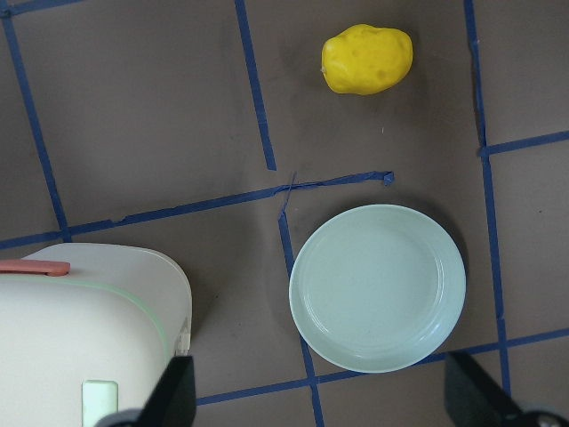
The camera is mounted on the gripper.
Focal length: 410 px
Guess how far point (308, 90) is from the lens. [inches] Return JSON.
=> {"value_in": 17.6}
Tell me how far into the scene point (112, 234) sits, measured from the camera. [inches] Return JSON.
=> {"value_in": 18.5}
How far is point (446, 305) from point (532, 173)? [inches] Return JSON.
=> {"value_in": 7.2}
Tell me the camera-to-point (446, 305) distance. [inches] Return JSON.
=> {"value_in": 19.0}
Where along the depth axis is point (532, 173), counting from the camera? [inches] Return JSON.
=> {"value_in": 18.5}
